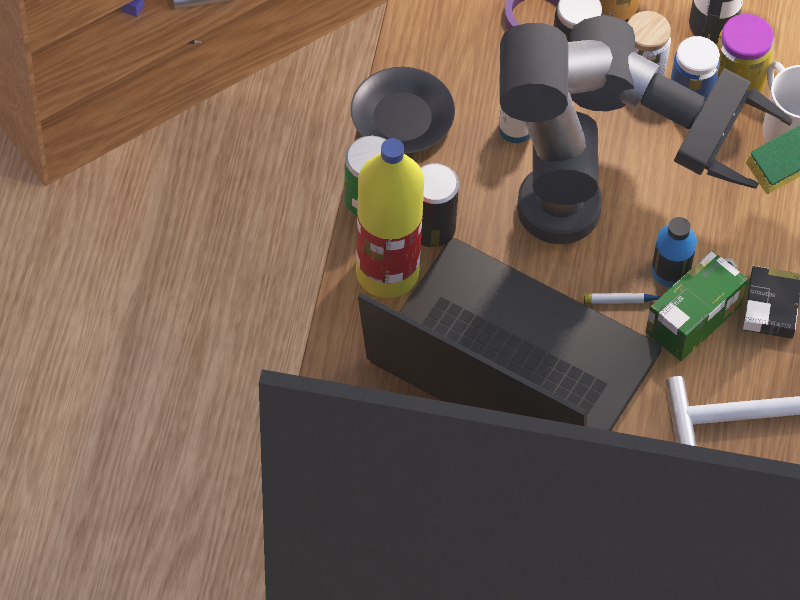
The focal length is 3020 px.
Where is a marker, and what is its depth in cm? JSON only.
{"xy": [618, 298], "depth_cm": 418.7}
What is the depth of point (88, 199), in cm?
538.1
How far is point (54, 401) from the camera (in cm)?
517.1
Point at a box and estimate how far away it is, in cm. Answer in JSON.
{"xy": [696, 305], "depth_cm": 411.6}
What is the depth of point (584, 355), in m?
4.141
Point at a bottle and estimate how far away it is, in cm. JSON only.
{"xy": [389, 222], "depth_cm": 402.4}
